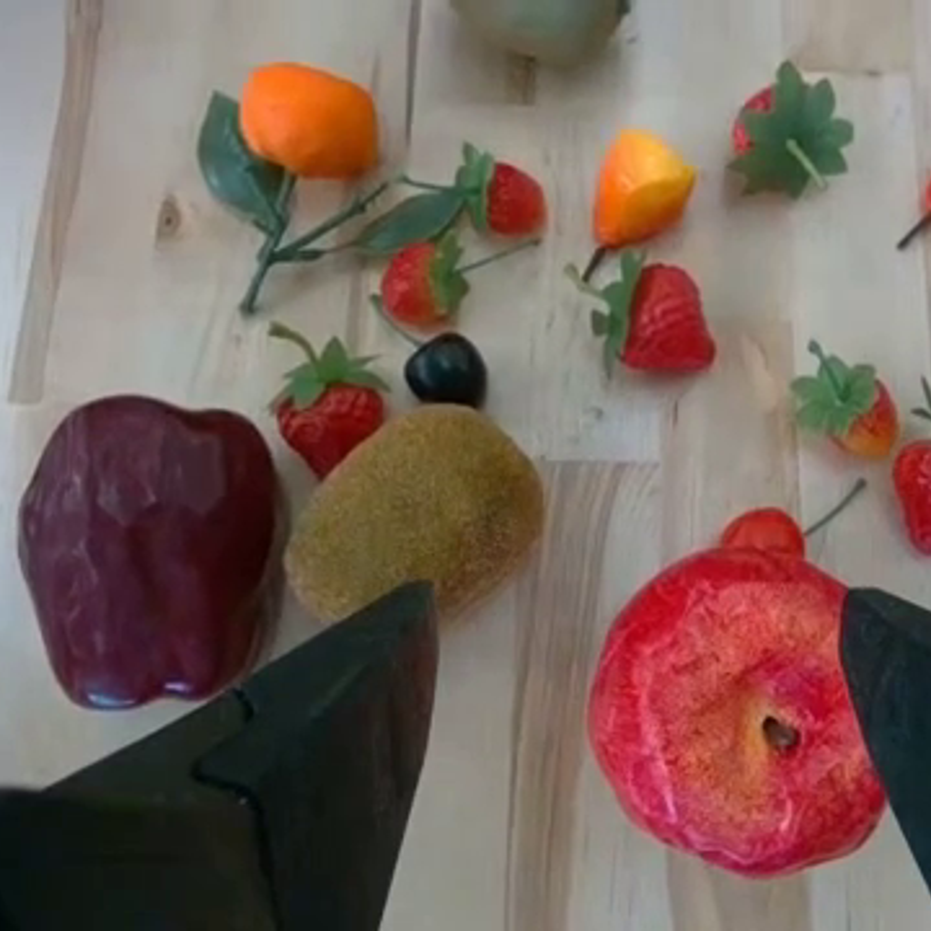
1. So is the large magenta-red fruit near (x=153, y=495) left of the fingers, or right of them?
Left
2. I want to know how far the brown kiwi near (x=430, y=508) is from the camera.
21.2 centimetres
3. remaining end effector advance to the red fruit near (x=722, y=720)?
5.8 centimetres
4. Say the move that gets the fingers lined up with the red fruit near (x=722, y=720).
Right: 2.4 centimetres; down: 5.8 centimetres
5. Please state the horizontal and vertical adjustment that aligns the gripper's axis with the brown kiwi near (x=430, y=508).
Left: 4.5 centimetres; down: 2.5 centimetres
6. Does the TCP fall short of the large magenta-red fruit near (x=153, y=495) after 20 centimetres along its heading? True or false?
False
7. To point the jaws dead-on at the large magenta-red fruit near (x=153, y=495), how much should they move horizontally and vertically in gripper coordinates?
Left: 11.4 centimetres; down: 2.1 centimetres
